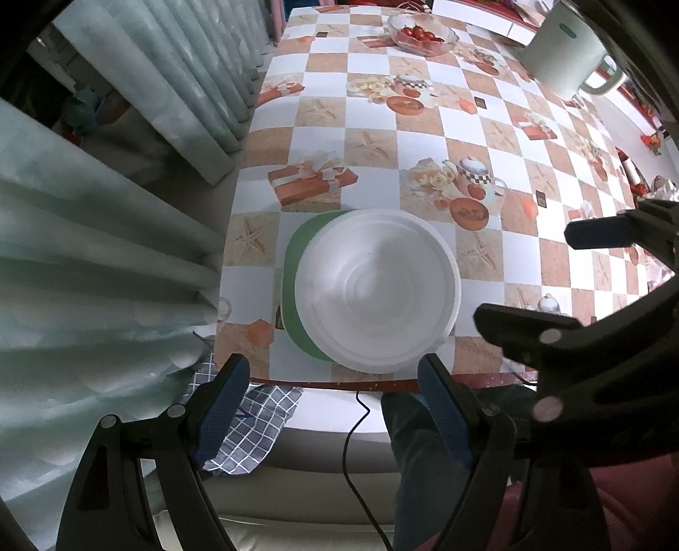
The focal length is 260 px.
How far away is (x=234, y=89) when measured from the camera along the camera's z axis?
66.8 cm

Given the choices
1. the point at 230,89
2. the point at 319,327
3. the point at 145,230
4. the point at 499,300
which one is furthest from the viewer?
the point at 230,89

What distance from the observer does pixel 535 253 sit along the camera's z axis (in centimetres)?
22.5

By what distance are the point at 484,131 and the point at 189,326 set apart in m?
0.780

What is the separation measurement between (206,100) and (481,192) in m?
0.787

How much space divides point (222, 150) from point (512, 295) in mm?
877

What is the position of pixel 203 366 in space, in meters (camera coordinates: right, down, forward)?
(-0.327, 0.199, 0.579)

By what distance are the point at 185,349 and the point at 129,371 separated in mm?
204

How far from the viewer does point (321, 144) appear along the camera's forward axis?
0.798 ft

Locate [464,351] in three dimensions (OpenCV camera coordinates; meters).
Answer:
(0.122, 0.060, 0.219)

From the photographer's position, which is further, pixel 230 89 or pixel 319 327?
pixel 230 89

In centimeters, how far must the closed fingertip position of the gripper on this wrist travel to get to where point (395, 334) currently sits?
7.8

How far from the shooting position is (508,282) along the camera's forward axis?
22.4 centimetres

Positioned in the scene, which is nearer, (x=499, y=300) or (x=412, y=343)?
(x=412, y=343)

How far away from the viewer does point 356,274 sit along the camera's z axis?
0.208 meters

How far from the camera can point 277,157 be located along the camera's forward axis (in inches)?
9.59

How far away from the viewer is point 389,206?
23.4 cm

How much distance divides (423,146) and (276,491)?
835 millimetres

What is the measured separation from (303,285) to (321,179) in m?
0.121

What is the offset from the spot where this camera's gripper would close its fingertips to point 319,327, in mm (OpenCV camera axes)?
(-10, -7, 47)

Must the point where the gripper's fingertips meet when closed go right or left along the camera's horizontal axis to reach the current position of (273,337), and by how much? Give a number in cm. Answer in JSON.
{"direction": "left", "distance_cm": 5.4}

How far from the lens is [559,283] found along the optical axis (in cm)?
22.1

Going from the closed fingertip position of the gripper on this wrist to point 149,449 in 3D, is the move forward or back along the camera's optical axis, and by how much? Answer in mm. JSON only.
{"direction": "back", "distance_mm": 78}

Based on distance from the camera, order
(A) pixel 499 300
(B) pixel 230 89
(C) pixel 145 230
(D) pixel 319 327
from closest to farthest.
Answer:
1. (D) pixel 319 327
2. (A) pixel 499 300
3. (C) pixel 145 230
4. (B) pixel 230 89

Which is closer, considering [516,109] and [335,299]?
[335,299]

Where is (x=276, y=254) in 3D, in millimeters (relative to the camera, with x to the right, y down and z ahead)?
(-52, -29, 233)

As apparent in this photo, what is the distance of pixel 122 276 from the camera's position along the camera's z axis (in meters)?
0.393
